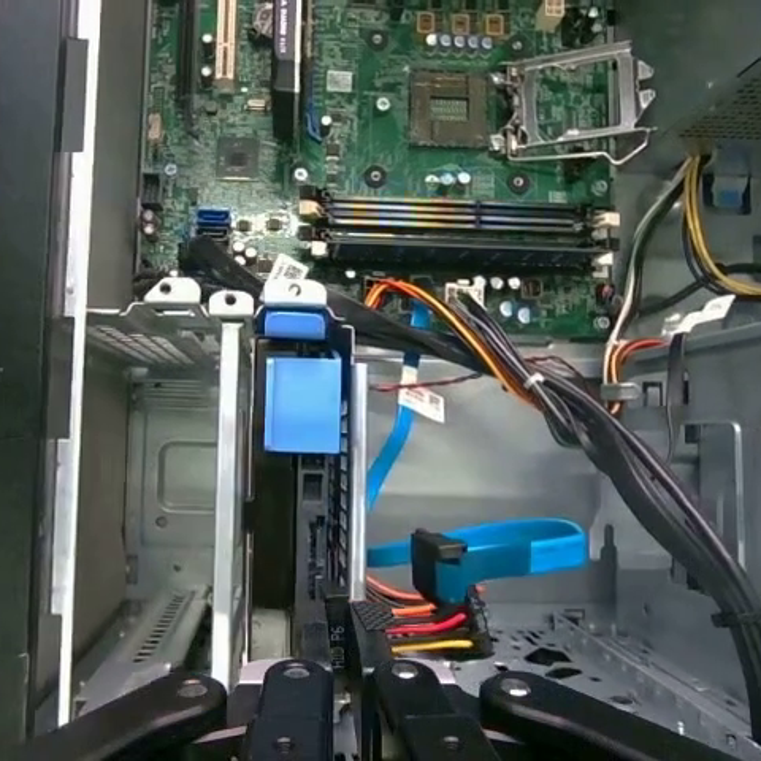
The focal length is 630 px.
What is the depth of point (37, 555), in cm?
15.5
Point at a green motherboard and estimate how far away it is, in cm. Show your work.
Location: (400, 114)
Edges: (145, 164), (610, 170)
Size in the image = √((610 − 145)² + (170 − 164)²) = 465 px
Actual size ≈ 24.2 cm
Depth = focal length × actual size / size in the image = 630 × 24.2 / 465 = 32.8 cm
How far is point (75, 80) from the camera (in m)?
0.17
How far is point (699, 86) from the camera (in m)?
0.27
